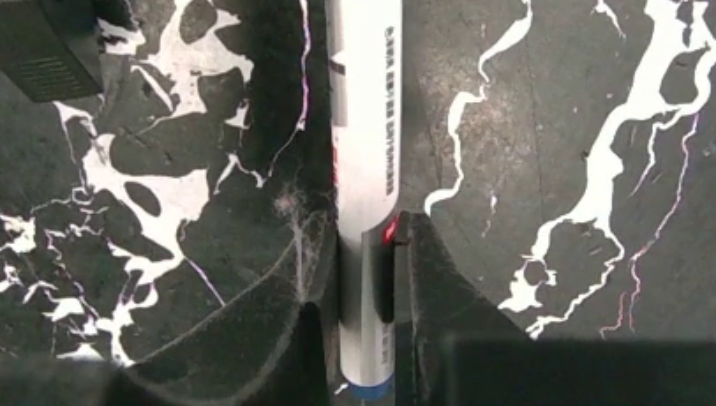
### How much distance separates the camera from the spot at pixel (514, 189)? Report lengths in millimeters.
177 millimeters

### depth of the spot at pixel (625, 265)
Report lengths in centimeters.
19.0 centimeters

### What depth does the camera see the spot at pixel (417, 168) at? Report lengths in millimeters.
173 millimeters

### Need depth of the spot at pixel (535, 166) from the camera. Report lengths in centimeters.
17.5 centimeters

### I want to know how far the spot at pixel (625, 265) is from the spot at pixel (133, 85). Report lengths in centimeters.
12.4 centimeters

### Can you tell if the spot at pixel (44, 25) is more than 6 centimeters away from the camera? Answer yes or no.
yes

